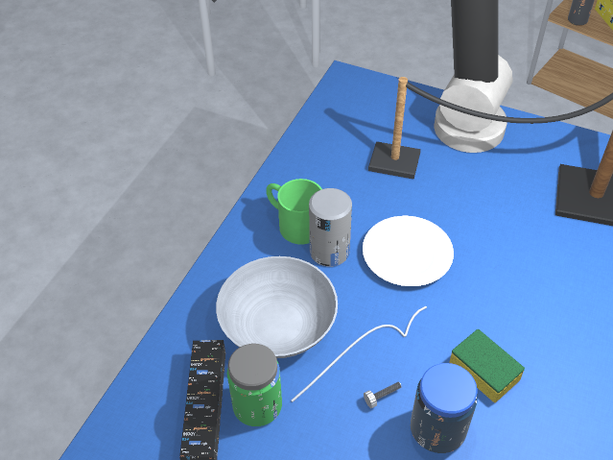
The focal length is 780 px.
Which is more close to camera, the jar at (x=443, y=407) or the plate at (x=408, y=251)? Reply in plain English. The jar.
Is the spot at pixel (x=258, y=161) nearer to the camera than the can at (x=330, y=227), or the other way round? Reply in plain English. The closer one is the can at (x=330, y=227).
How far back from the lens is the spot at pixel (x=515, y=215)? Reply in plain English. Close to 133 cm.
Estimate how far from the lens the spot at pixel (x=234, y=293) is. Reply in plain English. It's about 119 cm away.
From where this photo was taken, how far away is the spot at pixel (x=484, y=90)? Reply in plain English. I'd say 133 cm.
